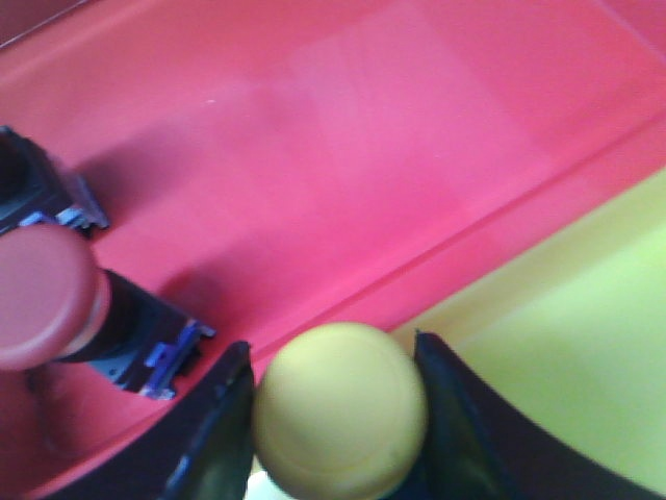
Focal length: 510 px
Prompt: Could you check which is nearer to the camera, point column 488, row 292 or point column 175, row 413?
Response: point column 175, row 413

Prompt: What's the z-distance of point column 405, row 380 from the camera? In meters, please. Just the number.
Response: 0.098

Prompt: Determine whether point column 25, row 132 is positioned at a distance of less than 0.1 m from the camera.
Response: No

